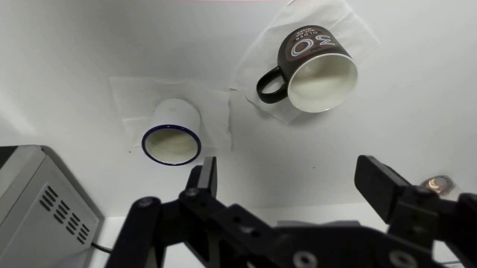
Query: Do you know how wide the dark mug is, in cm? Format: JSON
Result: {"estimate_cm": 11.2}
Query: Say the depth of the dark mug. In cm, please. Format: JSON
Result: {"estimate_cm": 40.4}
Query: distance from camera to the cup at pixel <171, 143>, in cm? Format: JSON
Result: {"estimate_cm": 44.7}
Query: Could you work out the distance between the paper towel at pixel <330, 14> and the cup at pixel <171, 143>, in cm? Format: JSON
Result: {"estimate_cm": 31.8}
